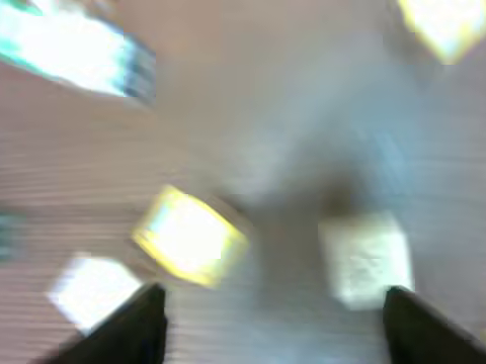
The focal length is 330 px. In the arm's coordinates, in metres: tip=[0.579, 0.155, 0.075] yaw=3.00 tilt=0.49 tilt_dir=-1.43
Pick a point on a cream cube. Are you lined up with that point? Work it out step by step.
Cream cube: at (365, 257)
Spot straight below the gripper: (304, 255)
Error right in the image ≈ 0.027 m
Error up in the image ≈ 0.006 m
Image right, in the arm's axes = (cos(yaw), sin(yaw)) = (cos(3.00), sin(3.00)) = (-0.990, 0.141)
Image up, in the arm's axes = (-sin(yaw), cos(yaw)) = (-0.141, -0.990)
Move = error right × image right + error up × image up = 0.027 × (-0.990, 0.141) + 0.006 × (-0.141, -0.990) = (-0.028, -0.002) m
Goal = tip + move = (0.579, 0.155) + (-0.028, -0.002) = (0.551, 0.153) m
Distance to move = √((-0.028)² + (-0.002)²) = 0.028 m
Lined up (within 0.02 m)? 0.028 ≥ 0.02, so no
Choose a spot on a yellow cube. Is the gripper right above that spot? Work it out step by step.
Yellow cube: at (189, 235)
Spot straight below the gripper: (304, 255)
Error right in the image ≈ -0.047 m
Error up in the image ≈ 0.012 m
Image right, in the arm's axes = (cos(yaw), sin(yaw)) = (cos(3.00), sin(3.00)) = (-0.990, 0.141)
Image up, in the arm's axes = (-sin(yaw), cos(yaw)) = (-0.141, -0.990)
Move = error right × image right + error up × image up = -0.047 × (-0.990, 0.141) + 0.012 × (-0.141, -0.990) = (0.045, -0.019) m
Goal = tip + move = (0.579, 0.155) + (0.045, -0.019) = (0.624, 0.136) m
Distance to move = √(0.045² + (-0.019)²) = 0.049 m
Lined up (within 0.02 m)? 0.049 ≥ 0.02, so no
